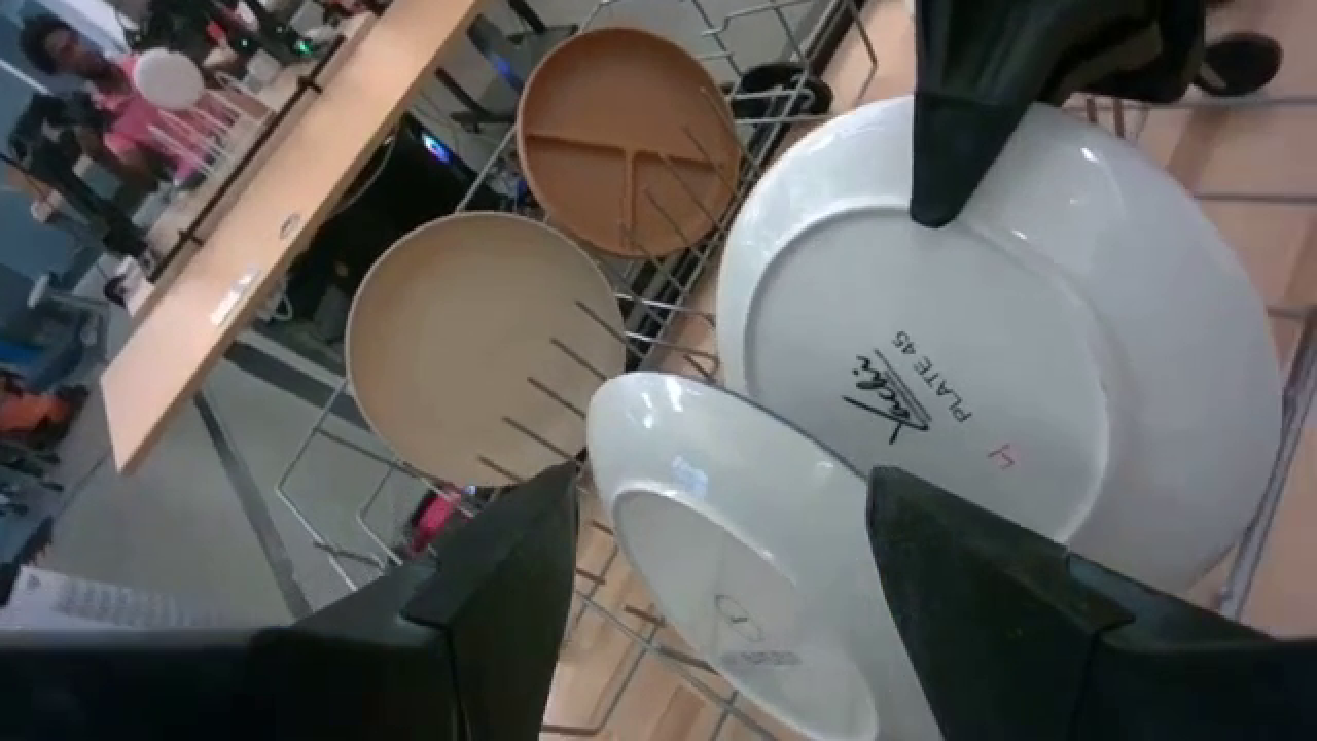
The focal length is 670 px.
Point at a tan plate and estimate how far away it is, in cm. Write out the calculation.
Position in the image: (474, 289)
Edge pixels: (420, 467), (544, 226)
Size in pixels = √((544 − 420)² + (467 − 226)²) = 271 px
Real size ≈ 19.2 cm
Distance = focal length × real size / size in pixels = 670 × 19.2 / 271 = 47.5 cm
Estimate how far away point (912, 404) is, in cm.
22.4
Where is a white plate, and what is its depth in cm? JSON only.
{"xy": [1021, 353], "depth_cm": 19.4}
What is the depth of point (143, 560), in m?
3.059
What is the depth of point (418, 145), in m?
2.384
